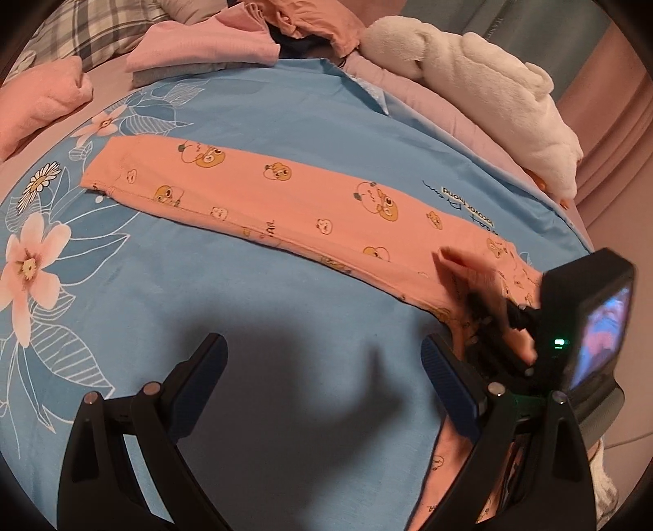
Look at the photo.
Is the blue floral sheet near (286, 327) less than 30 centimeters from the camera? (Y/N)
Y
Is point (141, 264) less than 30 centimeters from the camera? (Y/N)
Y
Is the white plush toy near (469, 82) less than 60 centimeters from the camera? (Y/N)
Y
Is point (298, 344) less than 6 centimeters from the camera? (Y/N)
N
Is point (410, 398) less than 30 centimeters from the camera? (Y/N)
Y
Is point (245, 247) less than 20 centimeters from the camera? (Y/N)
Y
